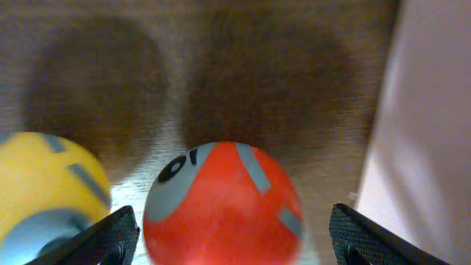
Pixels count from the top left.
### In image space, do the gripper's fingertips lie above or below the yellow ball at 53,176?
below

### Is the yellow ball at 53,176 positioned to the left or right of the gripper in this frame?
left

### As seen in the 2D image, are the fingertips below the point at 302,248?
no

